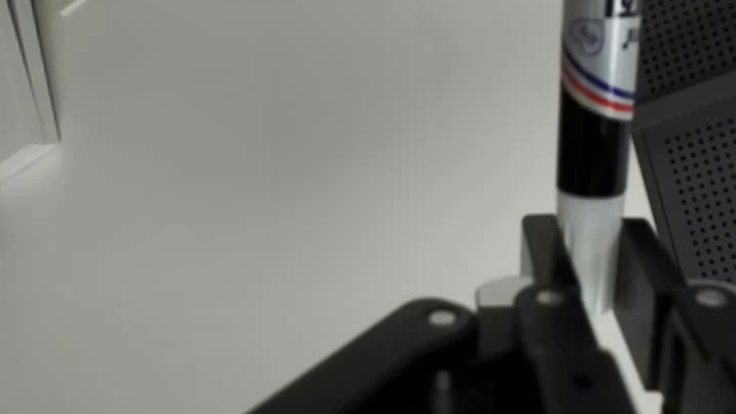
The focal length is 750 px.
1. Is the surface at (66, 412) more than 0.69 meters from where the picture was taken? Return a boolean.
true
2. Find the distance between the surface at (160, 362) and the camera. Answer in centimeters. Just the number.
124.9
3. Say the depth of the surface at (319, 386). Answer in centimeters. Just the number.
10.5
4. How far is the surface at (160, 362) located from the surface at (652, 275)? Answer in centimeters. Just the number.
119.7
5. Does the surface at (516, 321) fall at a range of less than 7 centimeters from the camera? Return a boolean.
false
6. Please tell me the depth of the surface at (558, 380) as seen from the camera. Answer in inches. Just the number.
3.8
